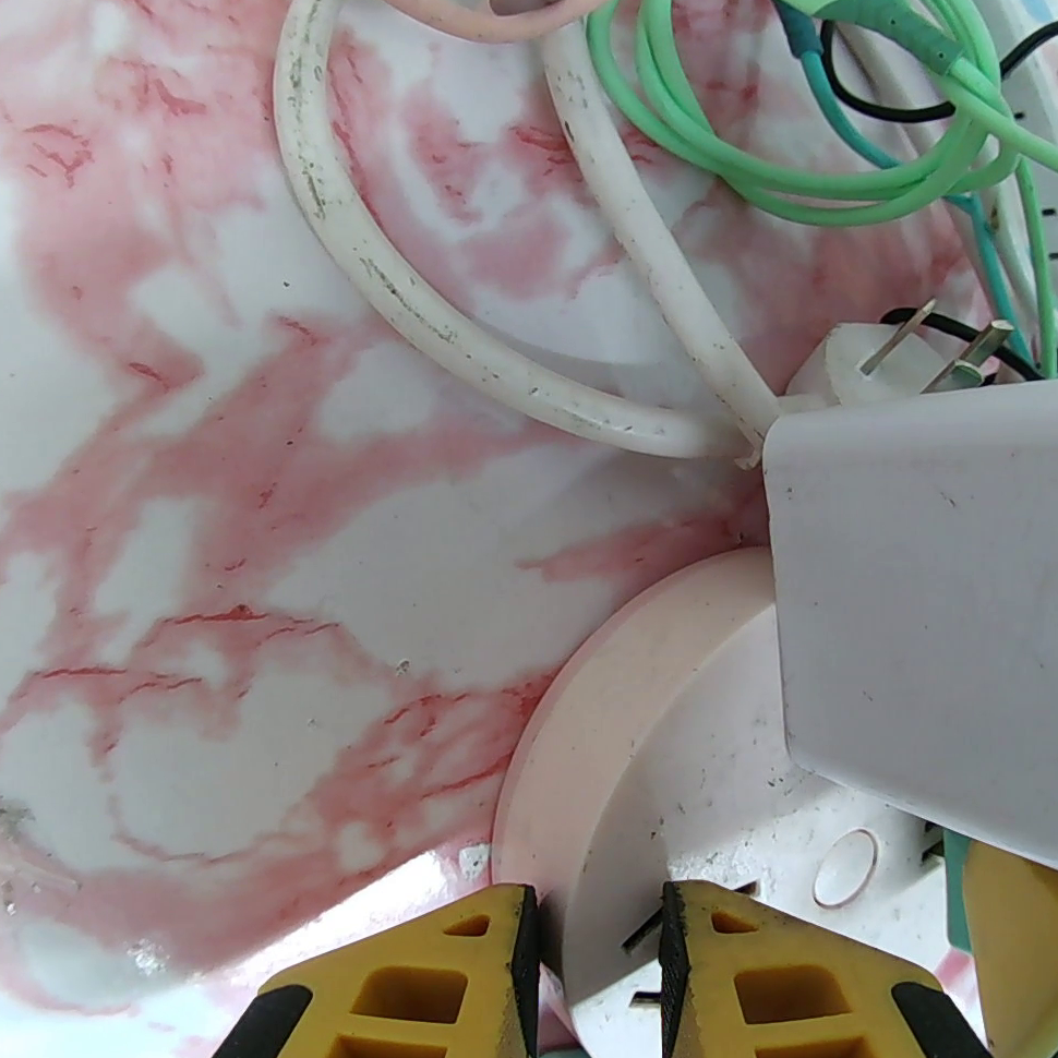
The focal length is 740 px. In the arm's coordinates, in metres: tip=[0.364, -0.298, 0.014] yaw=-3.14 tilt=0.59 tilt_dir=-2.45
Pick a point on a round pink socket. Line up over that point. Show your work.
Round pink socket: pixel (681, 750)
Where the gripper would land: (553, 887)
Error right in the picture ≈ 0.015 m
Error up in the picture ≈ 0.020 m
Picture right, in the arm's axes = (cos(yaw), sin(yaw)) = (cos(-3.14), sin(-3.14)) = (-1.000, -0.002)
Picture up, in the arm's axes = (-sin(yaw), cos(yaw)) = (0.002, -1.000)
Move = error right * picture right + error up * picture up = 0.015 * (-1.000, -0.002) + 0.020 * (0.002, -1.000) = (-0.015, -0.020) m
Target = tip + move = (0.364, -0.298) + (-0.015, -0.020) = (0.349, -0.318) m
Length of the move = sqrt((-0.015)^2 + (-0.020)^2) = 0.025 m
Lined up before the move (within 0.02 m)? 0.025 >= 0.02, so no
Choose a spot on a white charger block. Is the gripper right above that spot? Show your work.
White charger block: pixel (965, 621)
Where the gripper would land: (553, 887)
Error right in the picture ≈ 0.020 m
Error up in the picture ≈ 0.043 m
Picture right, in the arm's axes = (cos(yaw), sin(yaw)) = (cos(-3.14), sin(-3.14)) = (-1.000, -0.002)
Picture up, in the arm's axes = (-sin(yaw), cos(yaw)) = (0.002, -1.000)
Move = error right * picture right + error up * picture up = 0.020 * (-1.000, -0.002) + 0.043 * (0.002, -1.000) = (-0.020, -0.043) m
Target = tip + move = (0.364, -0.298) + (-0.020, -0.043) = (0.344, -0.341) m
Length of the move = sqrt((-0.020)^2 + (-0.043)^2) = 0.047 m
Lined up (within 0.02 m)? 0.047 >= 0.02, so no
